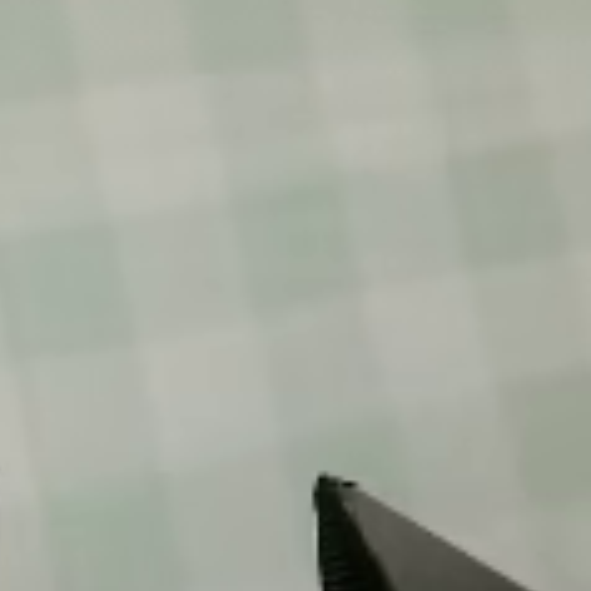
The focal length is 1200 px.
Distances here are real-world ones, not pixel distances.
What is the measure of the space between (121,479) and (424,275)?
12.0 cm

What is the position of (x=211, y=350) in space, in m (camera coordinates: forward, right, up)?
(0.366, -0.026, -0.017)

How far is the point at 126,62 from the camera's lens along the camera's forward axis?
1.212 feet

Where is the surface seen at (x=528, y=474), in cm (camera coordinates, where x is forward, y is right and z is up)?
(39.8, 7.6, -5.9)

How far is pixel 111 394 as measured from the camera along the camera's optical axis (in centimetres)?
35.3

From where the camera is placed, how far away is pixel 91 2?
368 millimetres

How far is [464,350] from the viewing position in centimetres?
39.6

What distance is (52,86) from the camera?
0.360m

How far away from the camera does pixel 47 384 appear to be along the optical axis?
34.7 cm

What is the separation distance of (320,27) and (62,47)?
86mm

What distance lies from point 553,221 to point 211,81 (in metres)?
0.126

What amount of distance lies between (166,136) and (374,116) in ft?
0.233

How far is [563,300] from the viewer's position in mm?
411

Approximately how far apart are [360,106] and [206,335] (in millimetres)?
93

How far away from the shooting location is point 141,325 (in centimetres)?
36.0

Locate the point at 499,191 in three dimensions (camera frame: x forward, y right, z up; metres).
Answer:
(0.409, 0.067, 0.035)

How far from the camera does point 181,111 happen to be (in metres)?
0.373

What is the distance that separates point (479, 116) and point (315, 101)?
5.8cm
